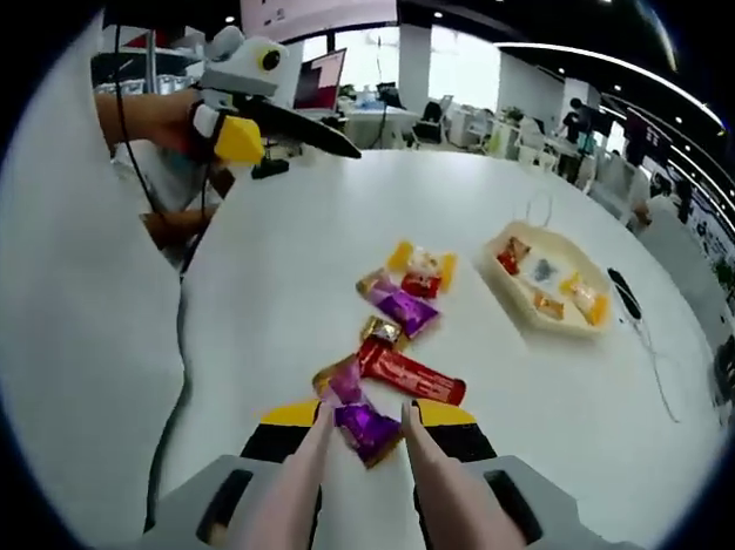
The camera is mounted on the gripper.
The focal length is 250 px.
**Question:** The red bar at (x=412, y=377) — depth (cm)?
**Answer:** It's roughly 18 centimeters from the lens.

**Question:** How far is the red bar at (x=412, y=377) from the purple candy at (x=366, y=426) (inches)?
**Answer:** It's about 2 inches.

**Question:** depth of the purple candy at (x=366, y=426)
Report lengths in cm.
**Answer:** Depth: 14 centimeters.

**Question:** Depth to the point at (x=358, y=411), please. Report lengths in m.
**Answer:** The point at (x=358, y=411) sits about 0.15 meters away.

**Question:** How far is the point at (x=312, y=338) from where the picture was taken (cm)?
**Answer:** About 22 centimeters from the camera.

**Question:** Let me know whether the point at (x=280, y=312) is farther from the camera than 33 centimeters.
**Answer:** no

